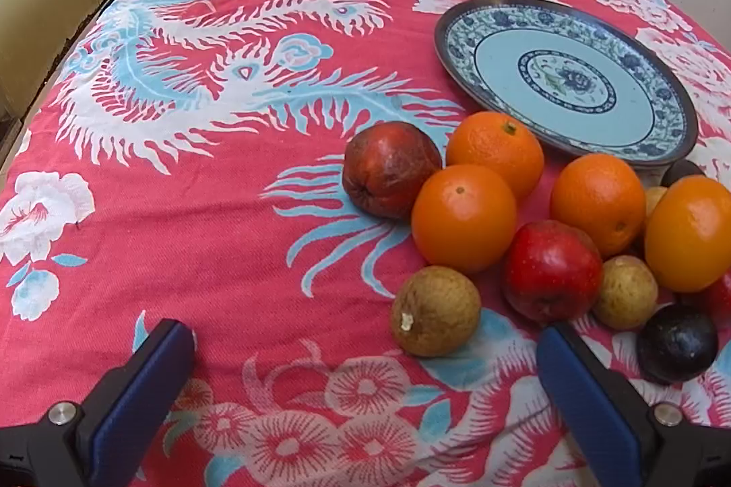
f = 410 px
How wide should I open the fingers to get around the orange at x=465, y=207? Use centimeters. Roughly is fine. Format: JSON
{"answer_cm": 3}
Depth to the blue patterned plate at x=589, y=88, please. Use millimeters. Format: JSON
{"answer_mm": 188}
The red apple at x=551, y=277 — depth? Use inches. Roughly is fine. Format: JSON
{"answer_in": 4}
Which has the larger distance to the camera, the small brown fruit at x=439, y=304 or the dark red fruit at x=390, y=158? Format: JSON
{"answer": "dark red fruit"}
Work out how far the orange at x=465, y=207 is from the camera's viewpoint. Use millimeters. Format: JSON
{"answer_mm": 106}
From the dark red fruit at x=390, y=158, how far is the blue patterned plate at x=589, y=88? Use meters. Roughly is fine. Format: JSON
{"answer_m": 0.14}
